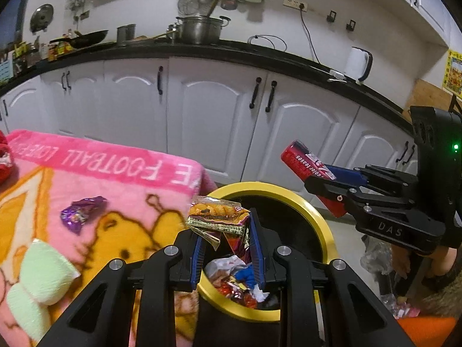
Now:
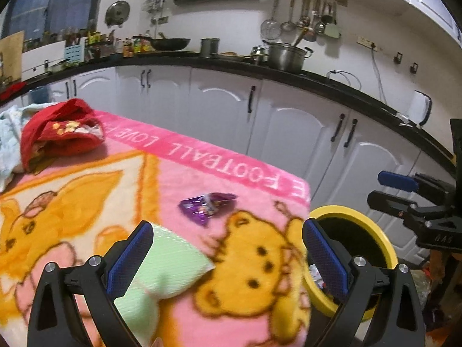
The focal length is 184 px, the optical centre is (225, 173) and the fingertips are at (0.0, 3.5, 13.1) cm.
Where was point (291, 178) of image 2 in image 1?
[176, 163]
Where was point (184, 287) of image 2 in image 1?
[56, 294]
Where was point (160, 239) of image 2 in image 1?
[40, 253]
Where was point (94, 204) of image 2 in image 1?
[10, 229]
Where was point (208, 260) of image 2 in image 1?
[75, 269]
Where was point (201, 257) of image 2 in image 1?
[68, 266]
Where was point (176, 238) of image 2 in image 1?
[51, 251]
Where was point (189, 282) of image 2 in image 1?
[59, 290]
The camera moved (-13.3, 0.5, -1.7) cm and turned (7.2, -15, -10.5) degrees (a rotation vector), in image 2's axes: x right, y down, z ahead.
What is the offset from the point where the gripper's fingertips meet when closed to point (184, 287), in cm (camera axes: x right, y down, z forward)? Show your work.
Match in image 1: (56, 294)
Lens distortion: too large to triangulate
Depth ≈ 14.3 cm
Right of the camera ≈ -3.8 cm
Down from the camera ≈ 10.6 cm
From the fingertips = (right, down, depth) − fingertips = (-3.8, 10.6, 14.3) − (0.0, 3.5, 13.1) = (-3.8, 7.1, 1.2) cm
Would the fingertips close on that exact spot? no
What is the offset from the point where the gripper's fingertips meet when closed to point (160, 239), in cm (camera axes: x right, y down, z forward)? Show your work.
Match in image 1: (40, 253)
Lens distortion: too large to triangulate
Depth ≈ 17.3 cm
Right of the camera ≈ -6.7 cm
Down from the camera ≈ 6.9 cm
From the fingertips = (right, down, depth) − fingertips = (-6.7, 6.9, 17.3) − (0.0, 3.5, 13.1) = (-6.7, 3.4, 4.2) cm
Would the fingertips close on that exact spot? no
